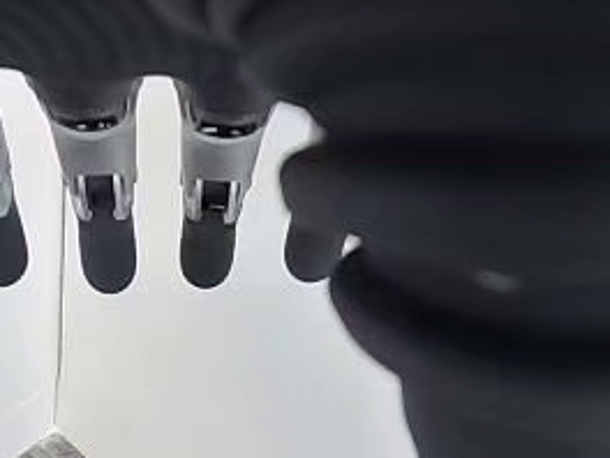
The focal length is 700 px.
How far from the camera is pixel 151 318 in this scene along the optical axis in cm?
47.1

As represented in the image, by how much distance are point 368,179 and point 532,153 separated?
1.3cm

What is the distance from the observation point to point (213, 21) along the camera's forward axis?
0.070m

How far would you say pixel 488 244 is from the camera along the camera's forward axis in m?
0.057

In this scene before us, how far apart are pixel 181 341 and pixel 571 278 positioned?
42.5 cm

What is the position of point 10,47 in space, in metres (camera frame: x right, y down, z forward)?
(-0.033, -0.020, 0.079)

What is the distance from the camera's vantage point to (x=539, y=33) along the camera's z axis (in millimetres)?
53

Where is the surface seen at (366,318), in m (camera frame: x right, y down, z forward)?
(0.006, 0.009, 0.070)

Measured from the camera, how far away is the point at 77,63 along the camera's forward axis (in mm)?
82

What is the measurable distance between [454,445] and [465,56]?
0.105 feet

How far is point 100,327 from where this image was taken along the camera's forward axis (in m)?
0.525

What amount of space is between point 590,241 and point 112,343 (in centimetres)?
50.2

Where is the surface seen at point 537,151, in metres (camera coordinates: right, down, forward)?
(0.016, -0.005, 0.054)

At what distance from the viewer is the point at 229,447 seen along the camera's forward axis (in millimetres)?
488

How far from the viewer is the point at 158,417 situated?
0.525 meters

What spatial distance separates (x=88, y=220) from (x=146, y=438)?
413 mm

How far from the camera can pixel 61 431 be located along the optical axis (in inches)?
25.49
